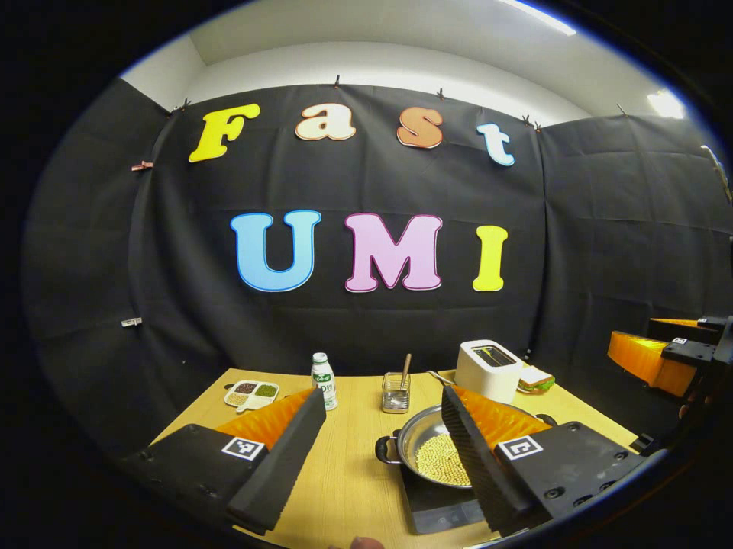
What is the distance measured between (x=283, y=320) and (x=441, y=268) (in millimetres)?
624

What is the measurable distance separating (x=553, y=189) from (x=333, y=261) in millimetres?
1096

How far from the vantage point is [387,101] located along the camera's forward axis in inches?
32.45

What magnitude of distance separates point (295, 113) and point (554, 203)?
4.108 ft

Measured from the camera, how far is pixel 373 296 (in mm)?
875

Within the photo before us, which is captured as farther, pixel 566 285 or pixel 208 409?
pixel 566 285

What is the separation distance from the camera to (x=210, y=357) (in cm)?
78.7

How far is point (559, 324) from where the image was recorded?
0.836 metres

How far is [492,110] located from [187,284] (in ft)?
5.442

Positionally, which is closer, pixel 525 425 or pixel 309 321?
pixel 525 425

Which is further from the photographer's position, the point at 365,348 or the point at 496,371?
the point at 365,348

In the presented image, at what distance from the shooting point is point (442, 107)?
0.846 m

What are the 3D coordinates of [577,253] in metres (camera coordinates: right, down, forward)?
(0.933, -0.115, 0.786)

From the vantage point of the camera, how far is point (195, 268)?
2.472 ft

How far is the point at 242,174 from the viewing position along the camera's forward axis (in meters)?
0.776

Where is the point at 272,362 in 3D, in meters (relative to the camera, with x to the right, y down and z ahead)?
(-0.364, 0.380, 0.838)

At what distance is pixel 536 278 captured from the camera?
91.0 cm
